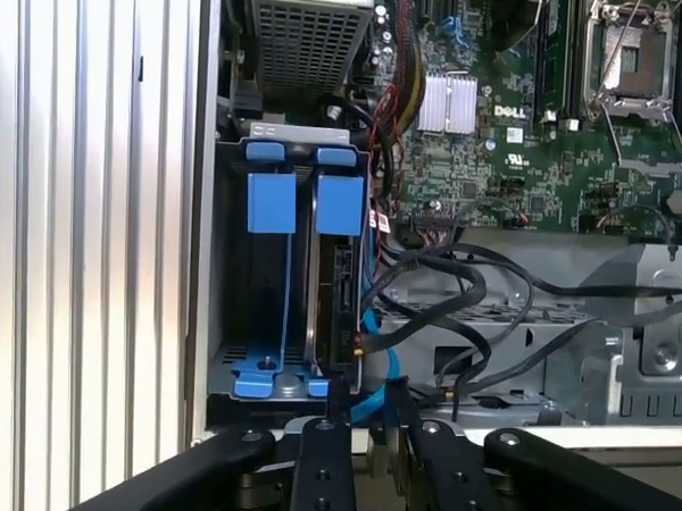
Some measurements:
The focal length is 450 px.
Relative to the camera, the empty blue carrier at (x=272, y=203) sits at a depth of 20 cm.
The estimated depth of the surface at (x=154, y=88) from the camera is 33 cm.
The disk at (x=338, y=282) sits 21 cm from the camera.
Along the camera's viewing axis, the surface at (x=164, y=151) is 33 cm out.
